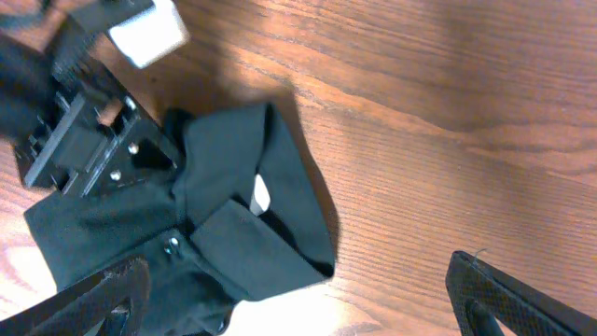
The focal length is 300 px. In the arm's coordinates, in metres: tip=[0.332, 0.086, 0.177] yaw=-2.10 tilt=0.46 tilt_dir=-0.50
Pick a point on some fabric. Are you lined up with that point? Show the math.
Fabric: pixel (229, 256)
Spot straight below the gripper: (299, 211)
Offset right in the picture ≈ -0.063 m
Offset up in the picture ≈ -0.040 m
Picture right, in the arm's axes = (cos(yaw), sin(yaw)) = (cos(-2.10), sin(-2.10)) = (-0.505, -0.863)
Picture up, in the arm's axes = (-sin(yaw), cos(yaw)) = (0.863, -0.505)
Move = offset right · picture right + offset up · picture up = -0.063 · (-0.505, -0.863) + (-0.040) · (0.863, -0.505) = (-0.003, 0.075) m
New position = tip + move = (0.332, 0.086) + (-0.003, 0.075) = (0.329, 0.161) m
Distance to move = √((-0.003)² + 0.075²) = 0.075 m
Lined up (within 0.02 m)? 0.075 ≥ 0.02, so no
